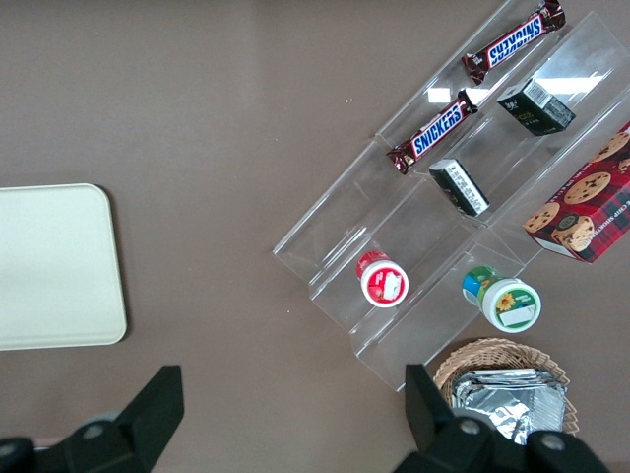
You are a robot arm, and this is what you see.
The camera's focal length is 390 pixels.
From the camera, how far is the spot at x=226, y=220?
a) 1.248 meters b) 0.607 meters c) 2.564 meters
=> b) 0.607 meters
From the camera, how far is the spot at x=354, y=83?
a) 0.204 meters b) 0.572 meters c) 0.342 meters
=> b) 0.572 meters
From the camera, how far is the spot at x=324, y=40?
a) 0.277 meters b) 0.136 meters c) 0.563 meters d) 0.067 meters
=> c) 0.563 meters
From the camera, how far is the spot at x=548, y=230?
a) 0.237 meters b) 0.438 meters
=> b) 0.438 meters
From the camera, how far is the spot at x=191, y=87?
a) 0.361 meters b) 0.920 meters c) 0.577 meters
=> c) 0.577 meters
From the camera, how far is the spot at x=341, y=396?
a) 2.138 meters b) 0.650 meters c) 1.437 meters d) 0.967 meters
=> b) 0.650 meters
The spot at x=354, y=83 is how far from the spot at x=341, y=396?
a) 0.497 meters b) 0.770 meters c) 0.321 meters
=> a) 0.497 meters
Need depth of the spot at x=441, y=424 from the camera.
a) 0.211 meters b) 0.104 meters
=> b) 0.104 meters
